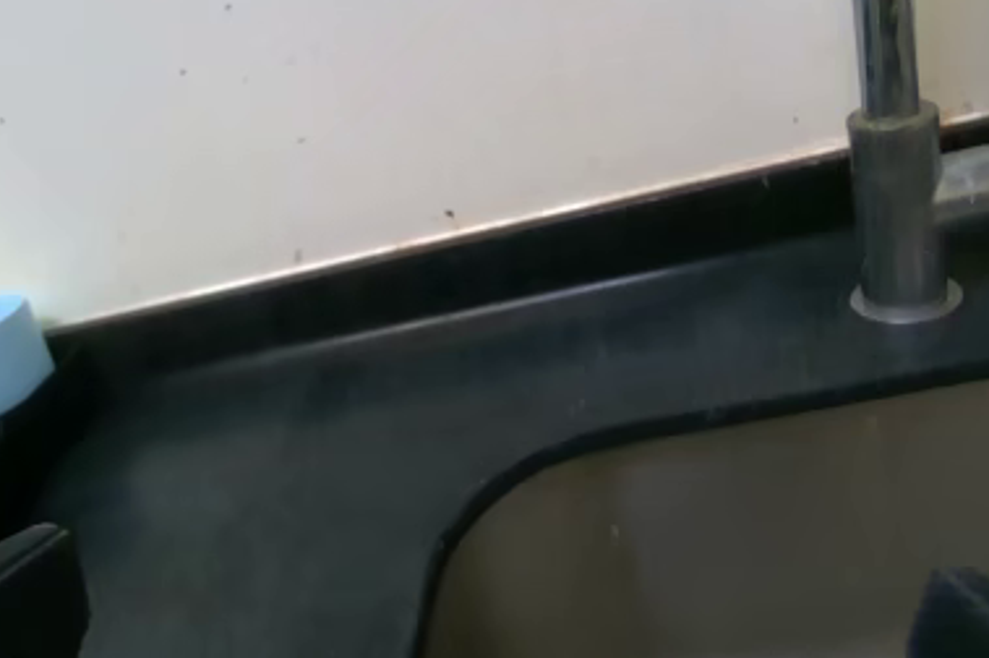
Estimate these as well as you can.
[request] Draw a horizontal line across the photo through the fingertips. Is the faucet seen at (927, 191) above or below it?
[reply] above
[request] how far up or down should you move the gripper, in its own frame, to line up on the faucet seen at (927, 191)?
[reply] 0.063 metres down
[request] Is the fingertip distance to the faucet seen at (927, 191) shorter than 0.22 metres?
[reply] no
